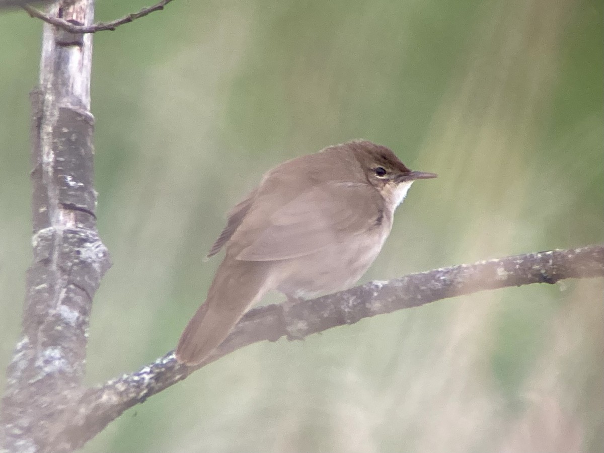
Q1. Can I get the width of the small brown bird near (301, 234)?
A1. 5.6 cm.

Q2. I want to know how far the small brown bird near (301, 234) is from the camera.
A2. 39.4 cm.

